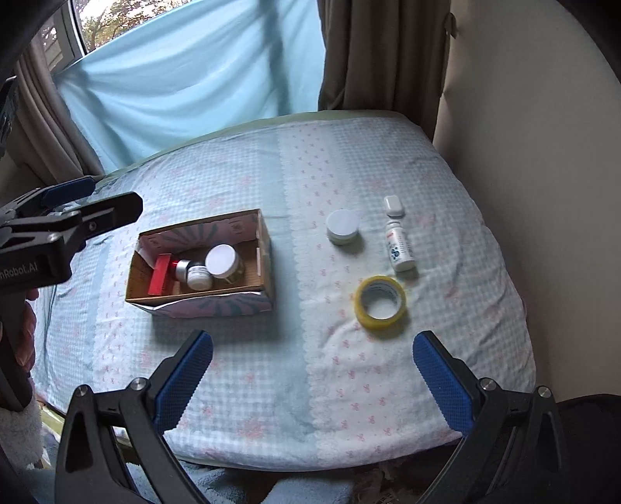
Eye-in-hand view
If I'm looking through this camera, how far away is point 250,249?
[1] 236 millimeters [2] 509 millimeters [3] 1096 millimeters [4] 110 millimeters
[2]
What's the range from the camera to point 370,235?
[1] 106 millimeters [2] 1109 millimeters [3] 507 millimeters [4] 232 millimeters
[3]
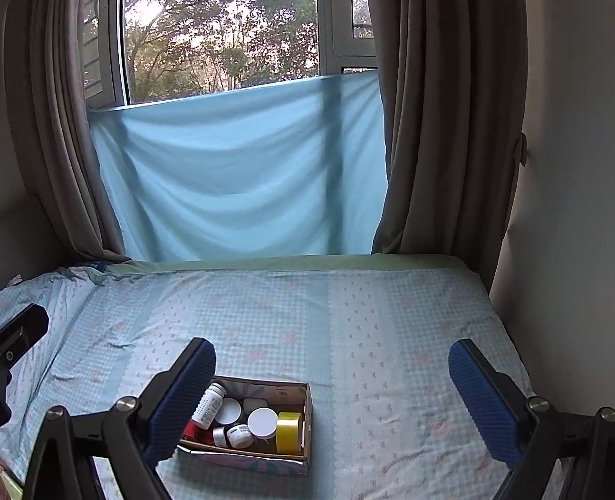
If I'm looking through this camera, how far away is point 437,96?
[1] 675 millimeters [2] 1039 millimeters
[1]
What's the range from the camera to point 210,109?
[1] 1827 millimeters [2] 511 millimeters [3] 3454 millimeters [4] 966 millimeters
[4]
